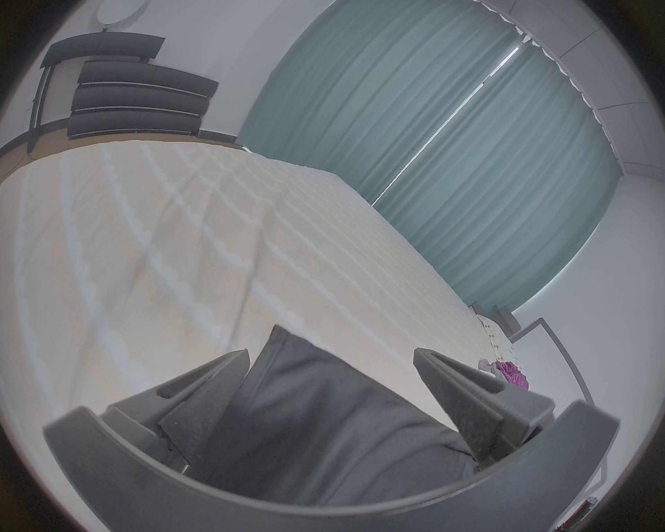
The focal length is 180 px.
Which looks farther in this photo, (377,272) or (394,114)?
(394,114)

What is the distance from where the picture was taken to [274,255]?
0.811 feet

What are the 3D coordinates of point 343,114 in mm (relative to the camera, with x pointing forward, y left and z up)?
(1178, -91, 1217)

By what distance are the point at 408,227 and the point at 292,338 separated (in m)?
1.405

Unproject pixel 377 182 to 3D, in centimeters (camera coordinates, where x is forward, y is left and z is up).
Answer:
(131.0, -35.5, 65.4)

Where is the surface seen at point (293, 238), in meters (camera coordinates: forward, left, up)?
(0.306, 0.068, 0.047)

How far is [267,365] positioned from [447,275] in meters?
1.622

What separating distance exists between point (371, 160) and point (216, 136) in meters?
1.528

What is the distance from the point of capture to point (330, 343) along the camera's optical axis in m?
0.207

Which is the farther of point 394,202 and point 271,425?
point 394,202

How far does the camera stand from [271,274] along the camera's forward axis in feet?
0.726

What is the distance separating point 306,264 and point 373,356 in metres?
0.171

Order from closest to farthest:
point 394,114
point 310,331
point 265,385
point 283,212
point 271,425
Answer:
point 271,425 → point 265,385 → point 310,331 → point 283,212 → point 394,114

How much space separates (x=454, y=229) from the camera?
1.230 m

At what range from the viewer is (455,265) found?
1.321 meters

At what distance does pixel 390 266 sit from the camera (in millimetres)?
537

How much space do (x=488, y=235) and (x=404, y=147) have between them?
0.961 m

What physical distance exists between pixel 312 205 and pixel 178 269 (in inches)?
15.05

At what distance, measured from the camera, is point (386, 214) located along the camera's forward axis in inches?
54.50

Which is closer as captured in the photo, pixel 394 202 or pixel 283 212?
pixel 283 212

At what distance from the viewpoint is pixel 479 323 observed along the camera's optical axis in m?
1.026

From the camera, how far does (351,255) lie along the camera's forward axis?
40.4cm

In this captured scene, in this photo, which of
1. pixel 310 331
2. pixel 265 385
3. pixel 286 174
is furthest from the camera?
pixel 286 174
